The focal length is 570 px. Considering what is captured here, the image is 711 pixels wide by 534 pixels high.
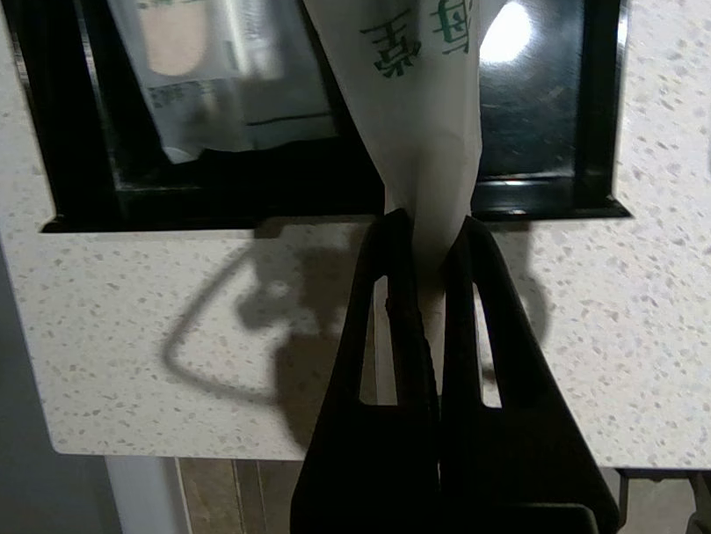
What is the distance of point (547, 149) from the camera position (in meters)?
0.217

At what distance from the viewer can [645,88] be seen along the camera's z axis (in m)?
0.213

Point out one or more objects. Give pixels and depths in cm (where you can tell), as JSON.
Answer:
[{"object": "open black drawer", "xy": [607, 109], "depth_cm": 17.9}, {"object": "white packet", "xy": [423, 47]}]

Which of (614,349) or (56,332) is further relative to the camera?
(56,332)

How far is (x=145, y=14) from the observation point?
0.671 ft

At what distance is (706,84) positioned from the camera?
20.9 centimetres

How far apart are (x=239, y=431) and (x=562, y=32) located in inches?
9.19

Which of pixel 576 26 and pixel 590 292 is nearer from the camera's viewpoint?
pixel 576 26

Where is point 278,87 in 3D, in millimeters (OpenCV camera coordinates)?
(-28, -67, 214)

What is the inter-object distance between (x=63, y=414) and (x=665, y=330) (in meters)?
0.300

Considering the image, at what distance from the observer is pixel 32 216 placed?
27.3 centimetres

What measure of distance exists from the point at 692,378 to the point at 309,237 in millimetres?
181

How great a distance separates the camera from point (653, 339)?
0.244 m

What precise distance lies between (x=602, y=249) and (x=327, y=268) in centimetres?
11.9

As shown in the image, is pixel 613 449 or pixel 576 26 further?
pixel 613 449

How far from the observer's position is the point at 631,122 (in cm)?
21.8

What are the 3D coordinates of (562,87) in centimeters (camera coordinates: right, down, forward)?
(7.8, -6.7, 20.8)

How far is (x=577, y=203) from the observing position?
0.197m
